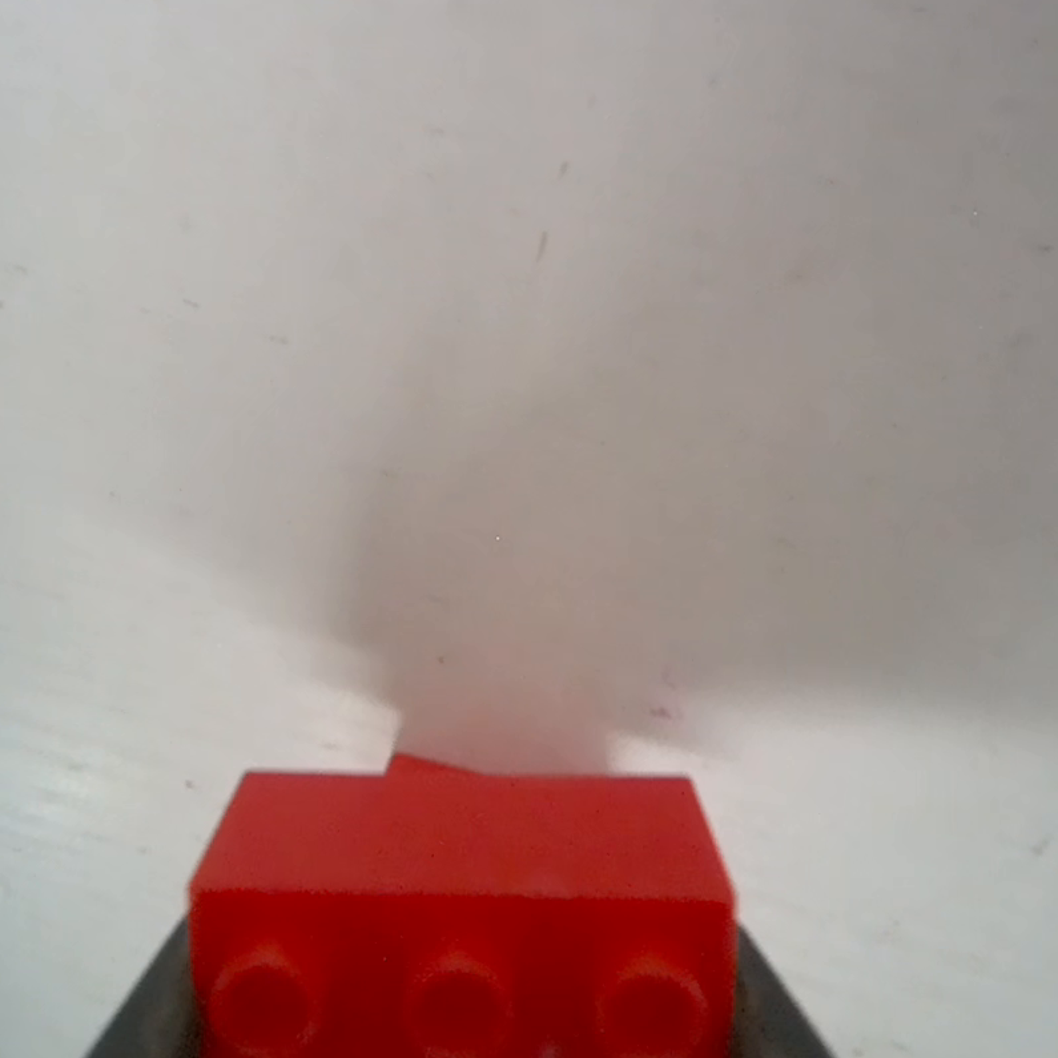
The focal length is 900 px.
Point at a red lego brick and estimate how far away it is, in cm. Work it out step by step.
Location: (459, 941)
Endpoints: (202, 1010), (729, 1010)
Apparent span = 729 − 202 = 527 px
Actual span ≈ 4.1 cm
Distance from the camera = focal length × actual span / apparent span = 900 × 4.1 / 527 = 7.0 cm
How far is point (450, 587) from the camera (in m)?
0.12
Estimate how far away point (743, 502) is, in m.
0.11
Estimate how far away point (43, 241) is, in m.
0.12
